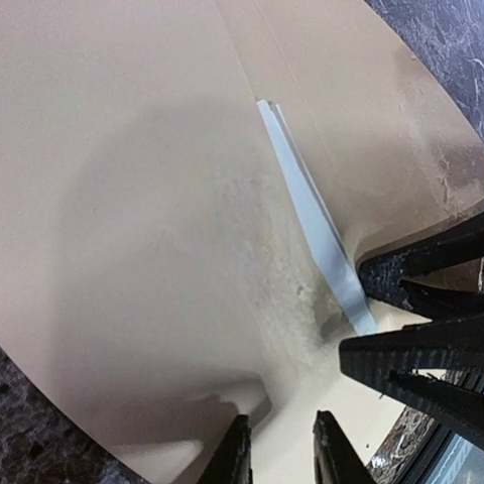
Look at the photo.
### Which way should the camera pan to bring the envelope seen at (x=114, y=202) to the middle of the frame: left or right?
left

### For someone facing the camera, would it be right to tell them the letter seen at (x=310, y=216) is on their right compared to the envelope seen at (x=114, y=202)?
no

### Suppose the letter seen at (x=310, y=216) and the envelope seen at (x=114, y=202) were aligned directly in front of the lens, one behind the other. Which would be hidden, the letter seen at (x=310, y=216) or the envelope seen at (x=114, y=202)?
the letter

